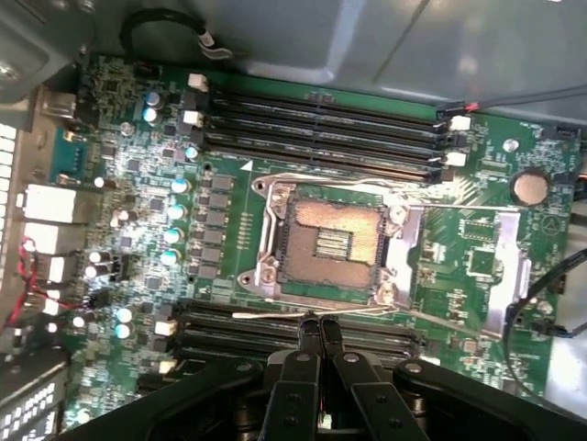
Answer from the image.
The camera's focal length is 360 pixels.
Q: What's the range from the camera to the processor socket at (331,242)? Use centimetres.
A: About 21.0 centimetres.
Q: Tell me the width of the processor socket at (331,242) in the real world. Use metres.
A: About 0.055 metres.
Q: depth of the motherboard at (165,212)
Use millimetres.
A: About 208 millimetres.
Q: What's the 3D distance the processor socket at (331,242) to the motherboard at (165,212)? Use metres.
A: About 0.097 metres.
